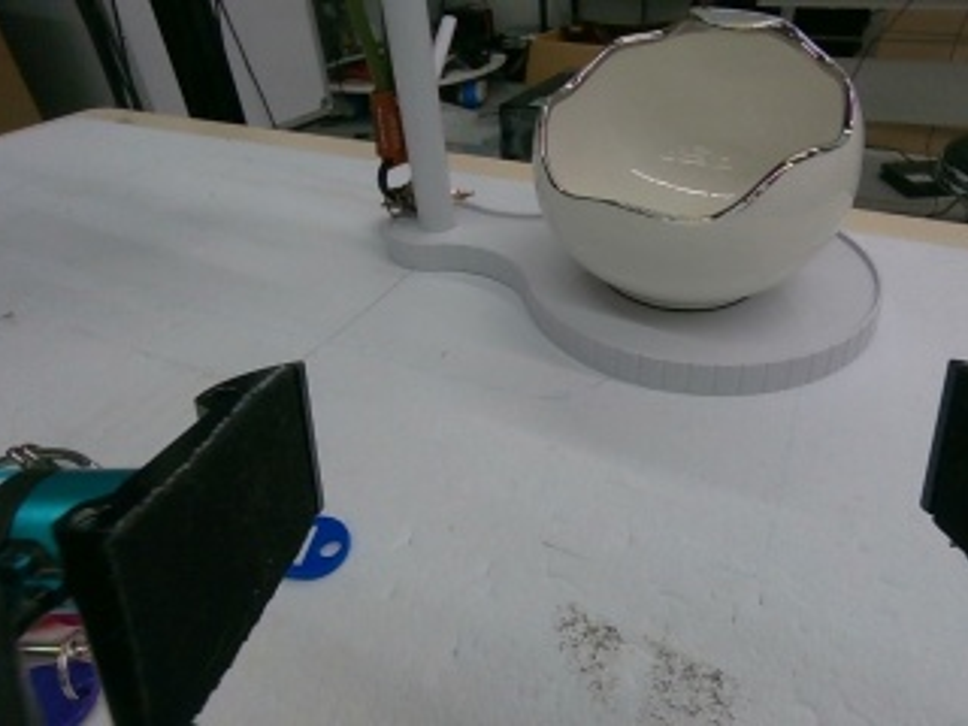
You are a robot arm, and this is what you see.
| object width the white egg-shaped bowl | 12.8 cm. |
| camera range to the white egg-shaped bowl | 31.8 cm. |
